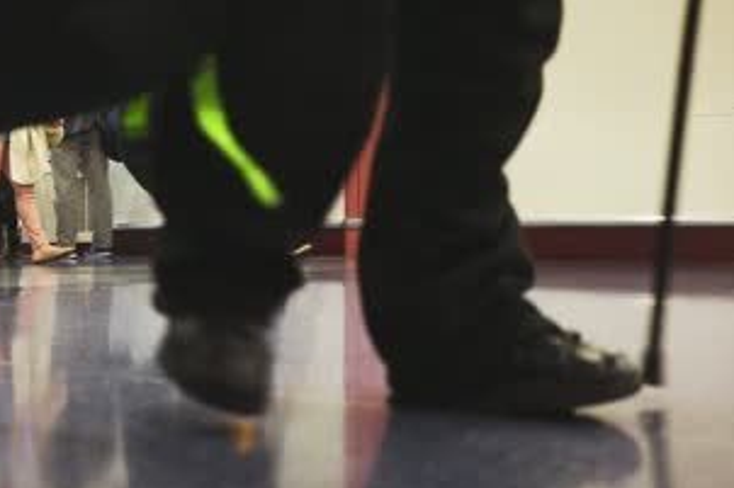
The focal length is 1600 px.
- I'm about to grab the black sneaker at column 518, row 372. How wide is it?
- Around 12.7 centimetres across.
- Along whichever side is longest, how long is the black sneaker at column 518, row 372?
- Probably 28.0 centimetres.
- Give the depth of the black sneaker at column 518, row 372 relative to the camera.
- It's about 181.9 centimetres away.
